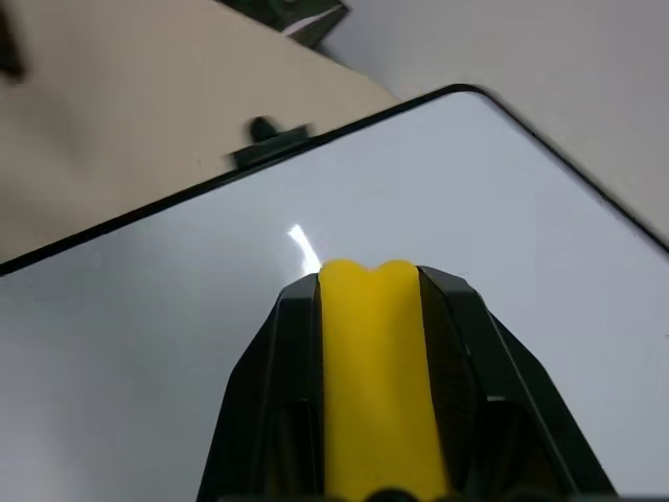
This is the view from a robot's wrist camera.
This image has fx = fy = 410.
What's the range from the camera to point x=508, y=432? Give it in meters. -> 0.062m
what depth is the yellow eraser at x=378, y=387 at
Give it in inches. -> 3.3in
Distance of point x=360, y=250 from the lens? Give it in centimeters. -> 12.8cm
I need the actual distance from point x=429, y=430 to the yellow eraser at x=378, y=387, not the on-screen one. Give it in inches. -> 0.5in
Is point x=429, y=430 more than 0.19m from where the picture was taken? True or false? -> false
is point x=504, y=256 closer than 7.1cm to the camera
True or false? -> false
